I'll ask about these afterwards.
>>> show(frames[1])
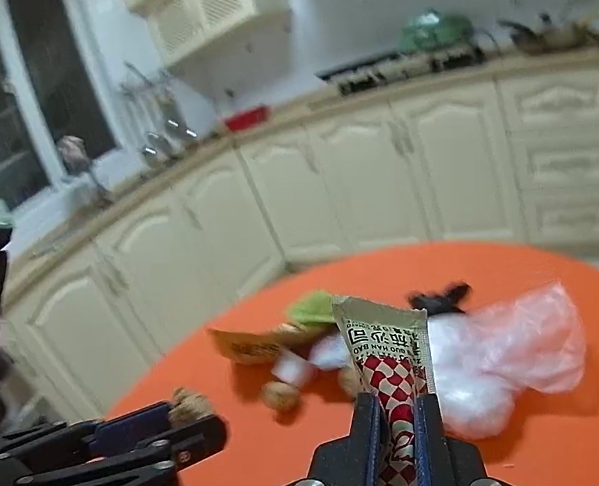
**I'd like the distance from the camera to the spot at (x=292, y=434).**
approximately 0.30m

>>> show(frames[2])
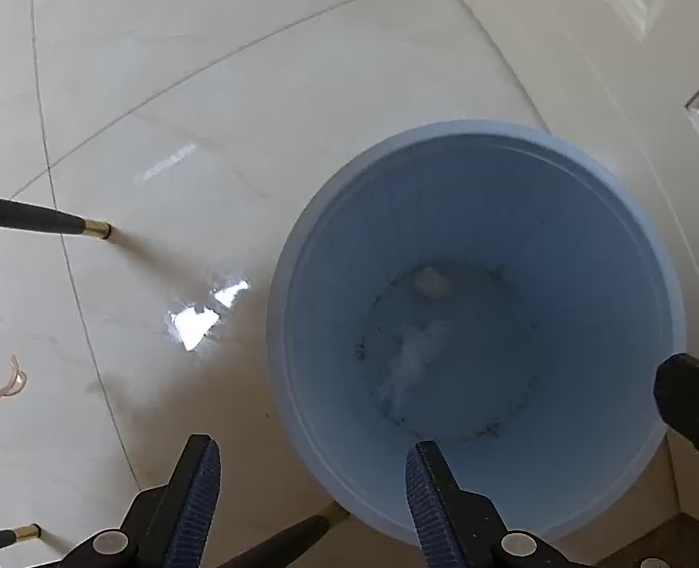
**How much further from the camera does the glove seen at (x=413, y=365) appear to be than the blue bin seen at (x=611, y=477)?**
approximately 0.29m

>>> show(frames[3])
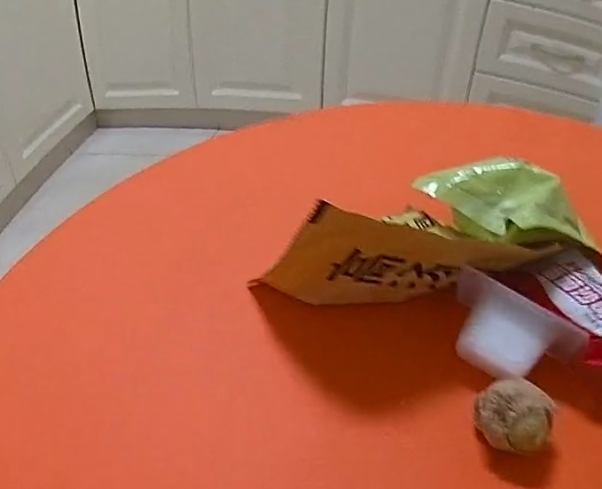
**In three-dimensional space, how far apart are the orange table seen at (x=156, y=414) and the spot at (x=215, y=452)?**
approximately 0.03m

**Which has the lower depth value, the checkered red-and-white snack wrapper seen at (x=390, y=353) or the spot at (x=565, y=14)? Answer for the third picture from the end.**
the checkered red-and-white snack wrapper seen at (x=390, y=353)

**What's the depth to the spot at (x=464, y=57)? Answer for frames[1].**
approximately 1.43m

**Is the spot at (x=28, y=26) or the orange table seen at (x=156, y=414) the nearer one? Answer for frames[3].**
the orange table seen at (x=156, y=414)

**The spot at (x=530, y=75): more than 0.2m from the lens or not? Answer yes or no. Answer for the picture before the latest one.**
yes

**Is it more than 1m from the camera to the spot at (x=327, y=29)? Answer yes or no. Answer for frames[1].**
yes

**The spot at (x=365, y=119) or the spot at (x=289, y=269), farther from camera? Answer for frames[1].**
the spot at (x=289, y=269)

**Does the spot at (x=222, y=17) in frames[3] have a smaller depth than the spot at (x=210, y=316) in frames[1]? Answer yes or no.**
yes

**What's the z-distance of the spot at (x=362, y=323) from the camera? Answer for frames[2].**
approximately 0.52m

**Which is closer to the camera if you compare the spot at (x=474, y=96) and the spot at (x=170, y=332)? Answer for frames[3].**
the spot at (x=170, y=332)

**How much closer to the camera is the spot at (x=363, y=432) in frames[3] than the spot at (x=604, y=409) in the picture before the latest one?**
0.10m

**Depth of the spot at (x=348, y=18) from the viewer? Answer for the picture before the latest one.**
approximately 0.63m

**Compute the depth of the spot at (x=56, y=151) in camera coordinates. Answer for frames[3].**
approximately 1.64m

